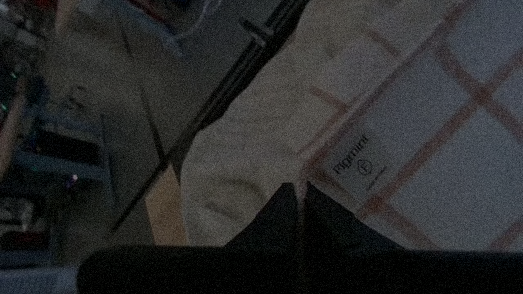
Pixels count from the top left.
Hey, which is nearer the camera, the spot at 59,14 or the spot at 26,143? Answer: the spot at 59,14
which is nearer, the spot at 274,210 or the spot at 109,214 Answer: the spot at 274,210
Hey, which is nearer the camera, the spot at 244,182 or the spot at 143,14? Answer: the spot at 244,182
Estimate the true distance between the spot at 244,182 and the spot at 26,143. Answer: approx. 291 centimeters
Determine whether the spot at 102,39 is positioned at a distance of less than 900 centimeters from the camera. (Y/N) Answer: Y
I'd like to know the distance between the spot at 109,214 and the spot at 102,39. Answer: approx. 280 centimeters
